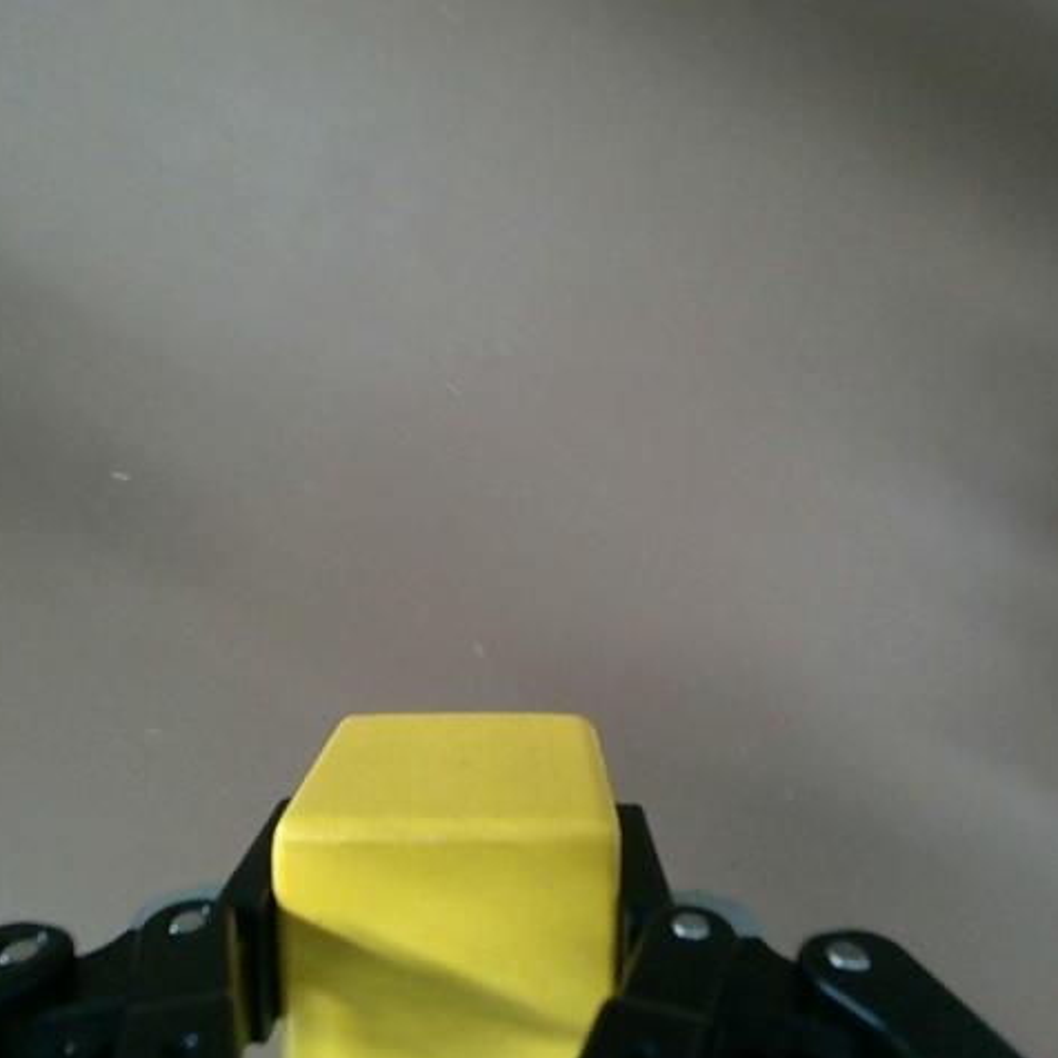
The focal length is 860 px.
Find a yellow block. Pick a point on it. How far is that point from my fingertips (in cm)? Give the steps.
Where the fingertips would meet: at (466, 850), depth ≈ 16.4 cm
Yellow block: at (445, 861), depth ≈ 12.6 cm
Forward = object depth - fingertip depth = 12.6 - 16.4 = -3.8 cm
Right of the fingertips ≈ -0.1 cm
Down from the fingertips ≈ -1.2 cm
Distance = sqrt(forward^2 + right^2 + down^2) = sqrt((-3.8)^2 + (-0.1)^2 + (-1.2)^2) = 4.0 cm
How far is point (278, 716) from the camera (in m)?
0.482
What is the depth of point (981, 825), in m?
0.470
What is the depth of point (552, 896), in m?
0.127
